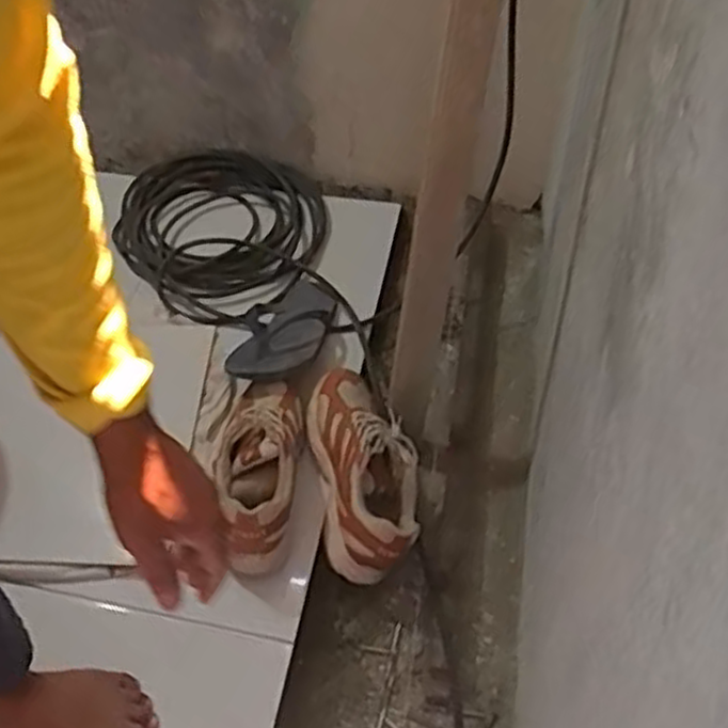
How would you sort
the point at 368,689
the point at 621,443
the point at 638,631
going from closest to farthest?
the point at 638,631, the point at 621,443, the point at 368,689

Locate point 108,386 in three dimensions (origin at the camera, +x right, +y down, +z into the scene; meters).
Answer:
(-0.160, 0.014, 0.488)

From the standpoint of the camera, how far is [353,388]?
109.1cm

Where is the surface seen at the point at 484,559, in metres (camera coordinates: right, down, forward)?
(0.152, 0.250, 1.045)

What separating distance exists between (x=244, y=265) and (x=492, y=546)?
1.985 feet

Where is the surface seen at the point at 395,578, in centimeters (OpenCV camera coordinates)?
(3.9, 27.4, 104.1)

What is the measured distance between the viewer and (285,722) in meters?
0.92

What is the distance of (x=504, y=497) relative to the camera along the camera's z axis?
109.6cm

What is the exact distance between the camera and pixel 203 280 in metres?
1.30

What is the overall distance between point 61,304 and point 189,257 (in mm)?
897

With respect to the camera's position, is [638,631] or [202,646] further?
[202,646]

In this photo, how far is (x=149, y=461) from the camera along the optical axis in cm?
52.4

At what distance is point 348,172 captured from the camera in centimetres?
145.6

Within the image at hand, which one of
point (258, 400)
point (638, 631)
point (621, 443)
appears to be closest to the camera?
point (638, 631)

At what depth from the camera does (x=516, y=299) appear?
134.7cm

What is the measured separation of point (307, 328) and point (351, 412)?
7.84 inches

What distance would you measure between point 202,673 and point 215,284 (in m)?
0.61

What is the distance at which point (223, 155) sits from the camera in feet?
4.91

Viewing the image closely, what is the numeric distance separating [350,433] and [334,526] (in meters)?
0.12

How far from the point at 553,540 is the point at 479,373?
0.49 metres

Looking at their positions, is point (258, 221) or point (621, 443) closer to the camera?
point (621, 443)

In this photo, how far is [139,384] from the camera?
1.627 feet

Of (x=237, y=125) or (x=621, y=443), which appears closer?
(x=621, y=443)
